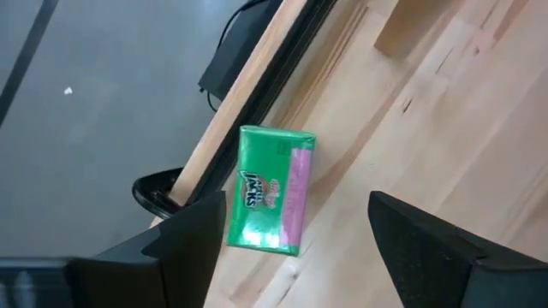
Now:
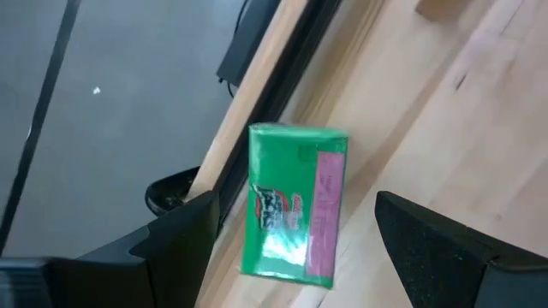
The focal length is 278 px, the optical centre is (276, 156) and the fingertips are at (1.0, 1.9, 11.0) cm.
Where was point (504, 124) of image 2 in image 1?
[438, 142]
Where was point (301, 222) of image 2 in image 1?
[277, 202]
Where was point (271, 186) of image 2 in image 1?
[254, 173]
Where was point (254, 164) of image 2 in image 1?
[242, 155]
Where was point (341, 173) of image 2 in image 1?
[308, 165]
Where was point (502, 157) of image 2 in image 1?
[436, 169]
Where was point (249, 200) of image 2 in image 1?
[237, 183]
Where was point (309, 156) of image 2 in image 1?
[285, 150]
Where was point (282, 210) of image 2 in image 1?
[262, 191]
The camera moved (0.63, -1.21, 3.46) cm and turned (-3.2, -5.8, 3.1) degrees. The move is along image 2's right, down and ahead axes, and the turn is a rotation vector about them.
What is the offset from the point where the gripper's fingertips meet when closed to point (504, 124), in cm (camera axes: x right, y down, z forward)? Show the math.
In image 1: (438, 142)
Lens distortion: small
Without the rotation = (438, 142) rotated by (3.2, 5.8, -3.1) degrees = (478, 115)
Shift in x = 478 − 504 = -26 px
Pixels from centre = 478 − 276 = 202 px
Depth = (focal length × move right − pixels from centre × move ahead) ÷ shift = (278 × 0.63 − 202 × 3.46) ÷ (-26) = (175.14 − 698.92) ÷ (-26) = -523.78 ÷ (-26) = 20.1 cm
Right of the camera ≈ 16.8 cm
Down from the camera ≈ -2.4 cm
From the fingertips = (right, down, depth) − fingertips = (16.8, -2.4, 20.1) − (1.0, 1.9, 11.0) = (15.8, -4.3, 9.1) cm
Would closing now pinch that exact spot? no
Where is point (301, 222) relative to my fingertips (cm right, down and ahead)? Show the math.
In image 1: (277, 202)
Lens distortion: small
Without the rotation = (277, 202) rotated by (3.2, 5.8, -3.1) degrees = (307, 186)
Shift in y = 186 − 222 = -36 px
Pixels from centre = 186 − 156 = 30 px
Depth = (focal length × move down − pixels from centre × move ahead) ÷ shift = (278 × (-1.21) − 30 × 3.46) ÷ (-36) = (-336.38 − 103.8) ÷ (-36) = -440.18 ÷ (-36) = 12.2 cm
Right of the camera = (x − centre x) × depth ÷ focal length = (301 − 276) × 12.2 ÷ 278 = 1.1 cm
Down from the camera = (y − centre y) × depth ÷ focal length = (222 − 156) × 12.2 ÷ 278 = 2.9 cm
From the fingertips = (right, down, depth) − fingertips = (1.1, 2.9, 12.2) − (1.0, 1.9, 11.0) = (0.1, 1.0, 1.2) cm
Would closing now pinch that exact spot? maybe
